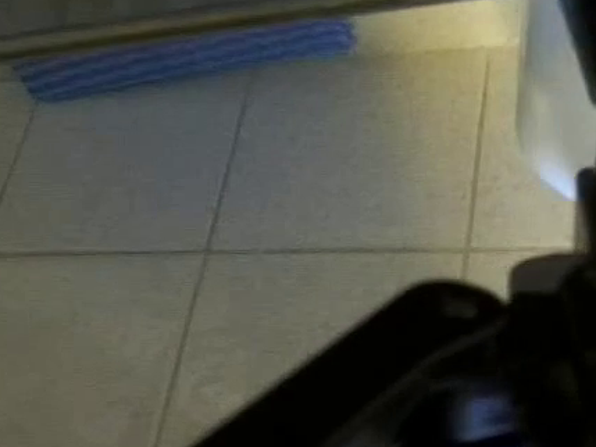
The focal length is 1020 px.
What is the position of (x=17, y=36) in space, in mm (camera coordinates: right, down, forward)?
(-67, -46, 261)

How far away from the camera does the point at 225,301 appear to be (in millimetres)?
406

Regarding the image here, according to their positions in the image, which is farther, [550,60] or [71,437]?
[71,437]

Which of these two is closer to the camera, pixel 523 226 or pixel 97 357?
pixel 523 226

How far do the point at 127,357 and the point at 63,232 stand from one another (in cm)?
7.0

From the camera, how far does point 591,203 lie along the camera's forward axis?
0.485ft

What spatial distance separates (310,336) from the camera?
385mm

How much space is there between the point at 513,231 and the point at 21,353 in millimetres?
200

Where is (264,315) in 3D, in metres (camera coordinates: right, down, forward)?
(-0.011, 0.034, 0.396)

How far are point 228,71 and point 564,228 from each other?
172 millimetres

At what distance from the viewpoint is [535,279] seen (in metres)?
0.133

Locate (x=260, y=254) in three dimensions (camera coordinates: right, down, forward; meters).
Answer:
(-0.013, 0.012, 0.409)

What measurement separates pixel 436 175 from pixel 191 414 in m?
0.125

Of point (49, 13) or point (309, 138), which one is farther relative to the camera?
point (309, 138)

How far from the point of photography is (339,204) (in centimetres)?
40.5

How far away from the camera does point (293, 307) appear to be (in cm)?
39.3

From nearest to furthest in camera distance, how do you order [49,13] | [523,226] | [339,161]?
[49,13] < [523,226] < [339,161]

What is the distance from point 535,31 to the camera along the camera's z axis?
9.27 inches

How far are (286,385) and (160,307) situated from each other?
31.2 cm

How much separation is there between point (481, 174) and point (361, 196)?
0.048m

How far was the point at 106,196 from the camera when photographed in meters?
0.453

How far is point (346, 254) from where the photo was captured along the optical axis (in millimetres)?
394

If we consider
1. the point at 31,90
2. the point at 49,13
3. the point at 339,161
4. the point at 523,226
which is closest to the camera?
the point at 49,13
